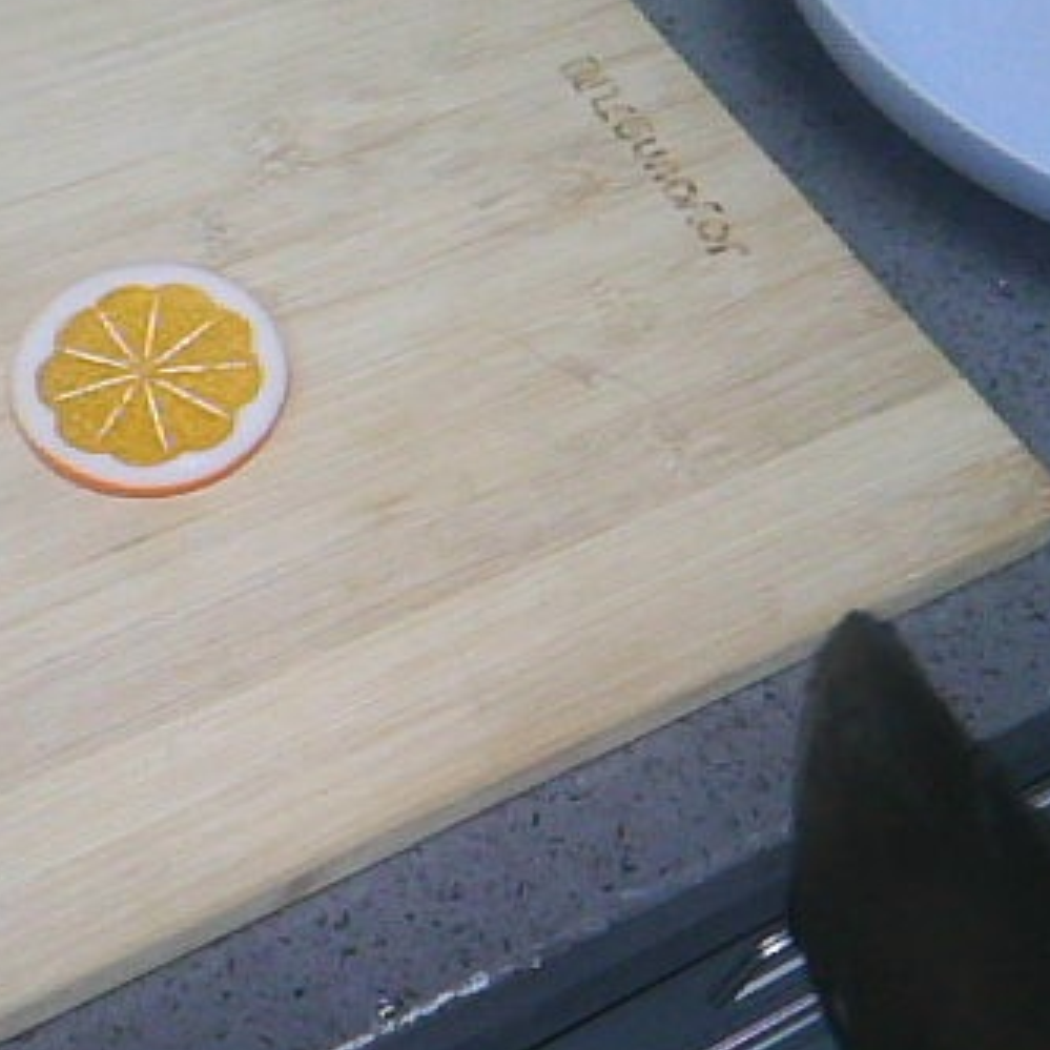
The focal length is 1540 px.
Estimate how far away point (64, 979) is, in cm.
25.6
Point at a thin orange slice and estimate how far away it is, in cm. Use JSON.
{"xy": [149, 373], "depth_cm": 31.9}
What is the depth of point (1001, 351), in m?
0.350
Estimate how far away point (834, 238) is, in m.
0.348
